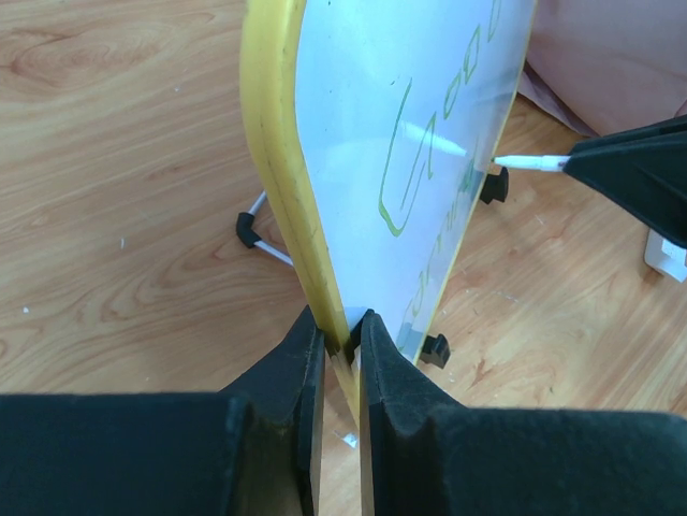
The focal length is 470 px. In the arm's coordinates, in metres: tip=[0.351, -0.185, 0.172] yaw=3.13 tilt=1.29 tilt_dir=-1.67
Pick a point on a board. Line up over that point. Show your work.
Board: at (378, 80)
Going straight down, the gripper lands at: (342, 320)
Error right in the image ≈ -0.013 m (as if seen from straight overhead; perspective puts the point's pixel right of the landing spot)
Error up in the image ≈ 0.035 m
Image right, in the arm's axes = (cos(yaw), sin(yaw)) = (cos(3.13), sin(3.13)) = (-1.000, 0.012)
Image up, in the arm's axes = (-sin(yaw), cos(yaw)) = (-0.012, -1.000)
Move = error right * image right + error up * image up = -0.013 * (-1.000, 0.012) + 0.035 * (-0.012, -1.000) = (0.013, -0.035) m
New position = tip + move = (0.351, -0.185) + (0.013, -0.035) = (0.364, -0.220) m
Length of the move = sqrt(0.013^2 + (-0.035)^2) = 0.037 m
Lined up before moving (within 0.02 m)? 0.037 >= 0.02, so no
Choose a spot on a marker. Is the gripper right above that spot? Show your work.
Marker: at (549, 163)
Going straight down, the gripper lands at: (342, 320)
Error right in the image ≈ 0.147 m
Error up in the image ≈ 0.130 m
Image right, in the arm's axes = (cos(yaw), sin(yaw)) = (cos(3.13), sin(3.13)) = (-1.000, 0.012)
Image up, in the arm's axes = (-sin(yaw), cos(yaw)) = (-0.012, -1.000)
Move = error right * image right + error up * image up = 0.147 * (-1.000, 0.012) + 0.130 * (-0.012, -1.000) = (-0.149, -0.128) m
New position = tip + move = (0.351, -0.185) + (-0.149, -0.128) = (0.202, -0.313) m
Length of the move = sqrt((-0.149)^2 + (-0.128)^2) = 0.196 m
Lined up (within 0.02 m)? 0.196 >= 0.02, so no
